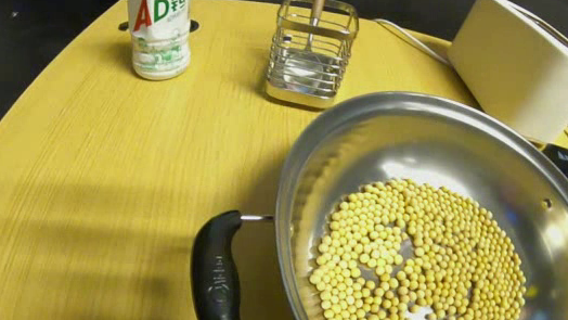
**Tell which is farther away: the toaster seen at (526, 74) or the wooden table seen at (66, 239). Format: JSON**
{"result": "toaster"}

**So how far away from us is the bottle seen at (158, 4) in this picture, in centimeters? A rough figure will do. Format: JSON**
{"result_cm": 28}

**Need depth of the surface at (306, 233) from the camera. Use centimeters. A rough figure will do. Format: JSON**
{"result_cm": 22}

